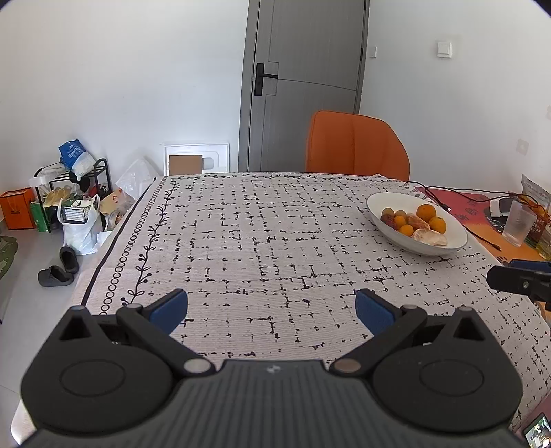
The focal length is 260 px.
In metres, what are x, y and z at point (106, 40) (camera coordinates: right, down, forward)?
(-1.140, -1.298, 1.103)

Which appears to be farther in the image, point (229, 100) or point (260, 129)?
point (260, 129)

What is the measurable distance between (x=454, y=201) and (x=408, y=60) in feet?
3.387

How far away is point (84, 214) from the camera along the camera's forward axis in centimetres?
128.3

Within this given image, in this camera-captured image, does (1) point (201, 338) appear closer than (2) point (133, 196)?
Yes

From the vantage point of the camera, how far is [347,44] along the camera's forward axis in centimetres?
144.8

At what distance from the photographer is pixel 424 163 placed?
1.145 meters

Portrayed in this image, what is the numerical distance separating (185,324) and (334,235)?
0.263 meters

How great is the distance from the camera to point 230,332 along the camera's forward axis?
9.06 inches

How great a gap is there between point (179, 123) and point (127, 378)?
5.925 ft

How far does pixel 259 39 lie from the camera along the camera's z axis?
1.352m

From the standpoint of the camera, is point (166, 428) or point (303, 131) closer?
point (166, 428)

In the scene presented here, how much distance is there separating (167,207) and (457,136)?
3.914ft

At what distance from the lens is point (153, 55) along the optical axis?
1274mm

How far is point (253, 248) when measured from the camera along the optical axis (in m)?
0.353

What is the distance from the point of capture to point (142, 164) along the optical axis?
1505mm

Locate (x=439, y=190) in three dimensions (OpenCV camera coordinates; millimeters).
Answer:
(537, -129, 696)

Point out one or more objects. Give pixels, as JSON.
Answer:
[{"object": "drinking glass", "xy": [518, 224]}]
